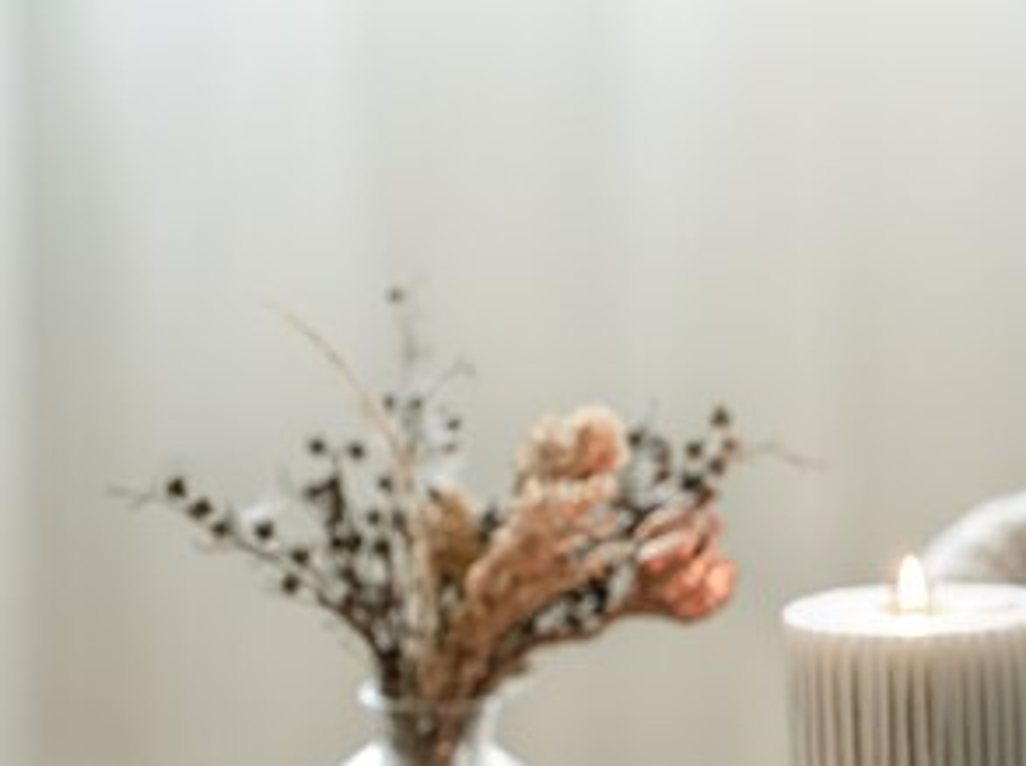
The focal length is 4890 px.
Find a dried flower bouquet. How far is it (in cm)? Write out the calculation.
Location: (474, 557)
Edge pixels: (285, 592), (747, 452)
Size in pixels = √((747 − 285)² + (592 − 452)²) = 483 px
True size ≈ 15.1 cm
Depth = focal length × true size / size in pixels = 4890 × 15.1 / 483 = 152.9 cm
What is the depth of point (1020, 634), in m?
1.424
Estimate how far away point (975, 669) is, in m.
1.416
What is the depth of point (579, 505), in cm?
147.8
